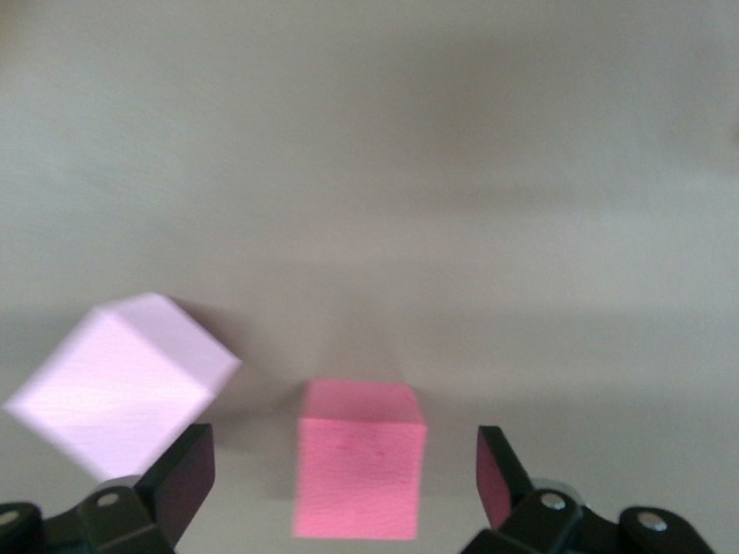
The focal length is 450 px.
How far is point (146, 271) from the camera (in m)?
0.246
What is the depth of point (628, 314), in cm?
27.4
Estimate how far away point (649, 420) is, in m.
0.282
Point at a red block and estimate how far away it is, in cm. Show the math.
Position in the image: (359, 459)
Edges: (298, 457), (421, 463)
Span in pixels = sqrt((421 - 298)^2 + (463 - 457)^2) = 123 px
Physical span: about 5.7 cm
Distance from the camera = focal length * physical span / span in pixels = 450 * 5.7 / 123 = 20.9 cm
